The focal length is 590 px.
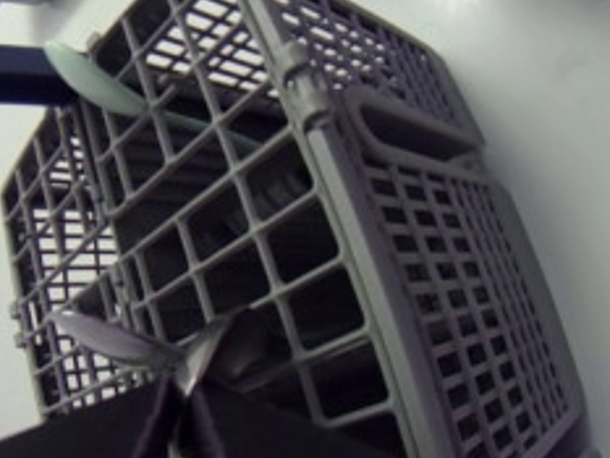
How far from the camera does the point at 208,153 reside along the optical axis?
14.6 centimetres

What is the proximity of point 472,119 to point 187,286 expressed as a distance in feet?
0.434

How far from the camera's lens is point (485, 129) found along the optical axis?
217mm

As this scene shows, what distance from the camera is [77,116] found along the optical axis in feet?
0.569

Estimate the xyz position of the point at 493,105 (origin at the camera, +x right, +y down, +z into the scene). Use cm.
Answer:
(7.3, -4.6, 21.5)

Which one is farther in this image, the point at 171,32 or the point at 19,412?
the point at 19,412

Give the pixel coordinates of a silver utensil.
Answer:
[197,359]

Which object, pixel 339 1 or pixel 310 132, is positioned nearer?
pixel 310 132

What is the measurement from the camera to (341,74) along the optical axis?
0.488 feet

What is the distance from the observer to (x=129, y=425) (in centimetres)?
7.4

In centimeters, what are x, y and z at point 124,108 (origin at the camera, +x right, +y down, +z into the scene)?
(-4.7, -3.2, 14.9)

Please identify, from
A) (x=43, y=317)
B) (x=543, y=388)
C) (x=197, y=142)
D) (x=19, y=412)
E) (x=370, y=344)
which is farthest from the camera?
(x=19, y=412)

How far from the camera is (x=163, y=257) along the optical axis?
150 millimetres

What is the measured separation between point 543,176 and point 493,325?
0.077 metres

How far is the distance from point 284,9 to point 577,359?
0.150 metres

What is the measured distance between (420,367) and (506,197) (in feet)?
0.388

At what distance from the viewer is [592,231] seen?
19.1cm

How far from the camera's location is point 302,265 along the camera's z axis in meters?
0.131
